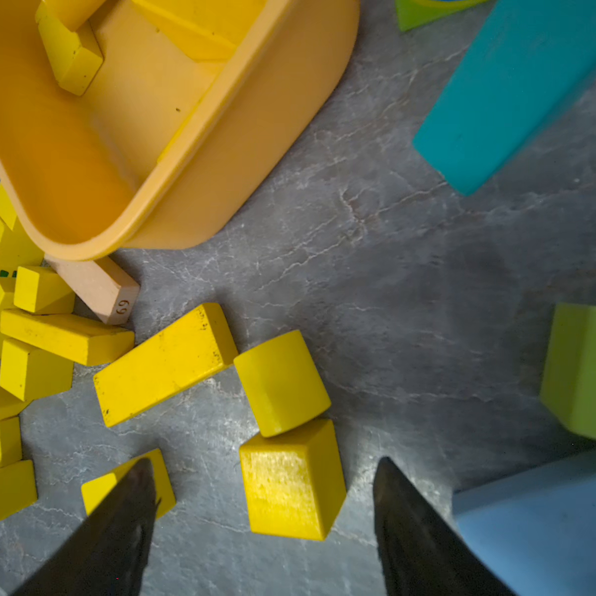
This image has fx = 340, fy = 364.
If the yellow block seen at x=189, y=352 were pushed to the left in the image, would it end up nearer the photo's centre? no
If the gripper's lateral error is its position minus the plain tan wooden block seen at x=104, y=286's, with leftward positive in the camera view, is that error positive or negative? negative
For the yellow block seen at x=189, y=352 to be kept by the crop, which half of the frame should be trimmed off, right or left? right
